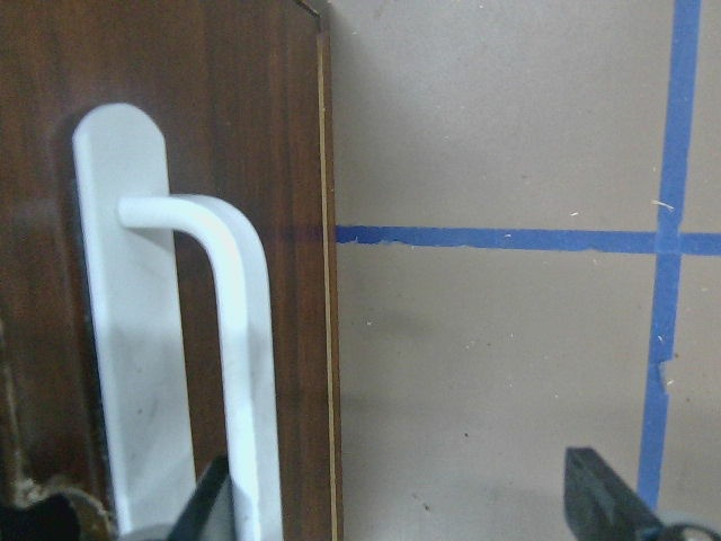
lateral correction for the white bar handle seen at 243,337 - Left.
